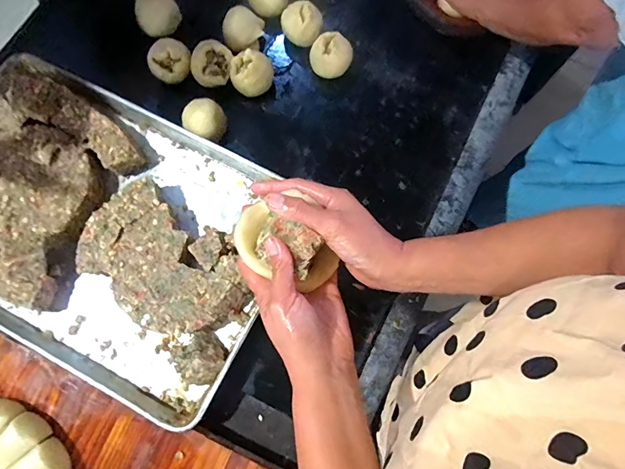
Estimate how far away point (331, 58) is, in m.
0.67
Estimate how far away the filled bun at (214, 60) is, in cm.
68.6
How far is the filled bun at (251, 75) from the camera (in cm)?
68.6
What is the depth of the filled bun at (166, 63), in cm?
69.5
